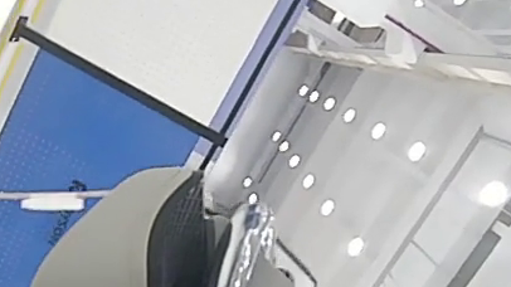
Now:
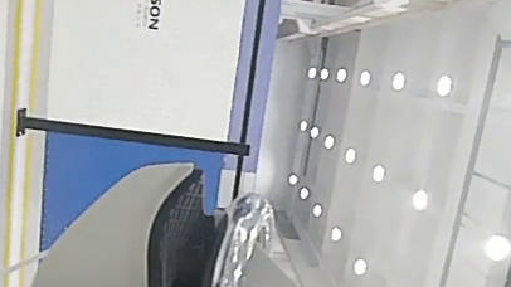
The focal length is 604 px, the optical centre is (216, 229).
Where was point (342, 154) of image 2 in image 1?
[302, 176]
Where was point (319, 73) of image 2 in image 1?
[309, 93]
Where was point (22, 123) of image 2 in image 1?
[18, 31]
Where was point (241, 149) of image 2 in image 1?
[218, 138]
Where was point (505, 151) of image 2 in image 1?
[446, 232]
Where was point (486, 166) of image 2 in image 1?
[425, 239]
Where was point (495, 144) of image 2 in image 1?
[441, 222]
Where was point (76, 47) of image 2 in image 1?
out of view
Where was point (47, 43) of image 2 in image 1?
out of view
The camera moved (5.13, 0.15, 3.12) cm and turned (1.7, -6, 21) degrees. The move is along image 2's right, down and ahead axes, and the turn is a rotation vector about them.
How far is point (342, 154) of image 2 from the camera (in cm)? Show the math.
In image 1: (302, 176)
Lens distortion: small
With the camera's turn undone = (302, 176) rotated by (-1.7, 6, -21) degrees = (344, 154)
Shift in x = 344 - 342 = 2 px, too small to triangulate
Depth by eye ≈ 1156.2 cm
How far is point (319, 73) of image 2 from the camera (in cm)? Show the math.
In image 1: (309, 93)
Lens distortion: small
With the camera's turn undone = (309, 93) rotated by (-1.7, 6, -21) degrees = (320, 73)
Shift in x = 320 - 319 = 1 px, too small to triangulate
Depth by eye ≈ 1118.7 cm
